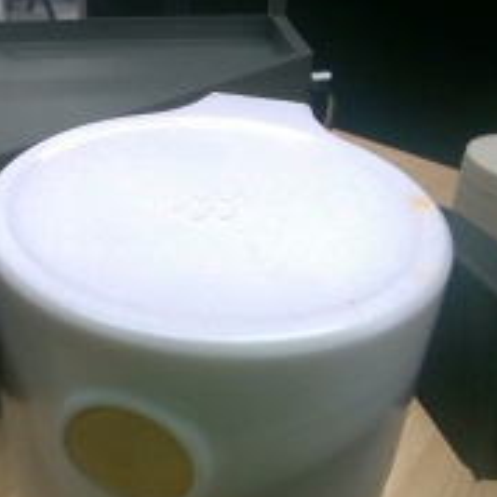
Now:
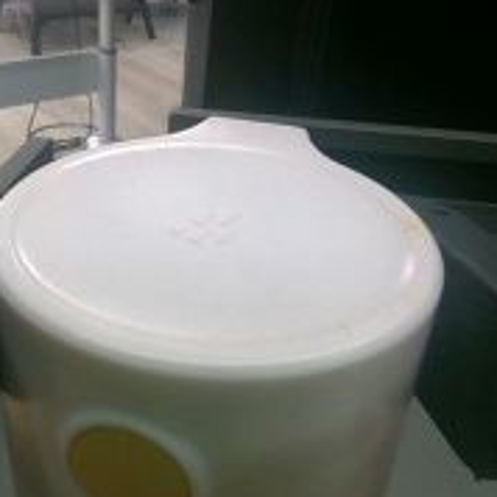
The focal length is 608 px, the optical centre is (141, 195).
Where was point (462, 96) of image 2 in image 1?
[300, 26]
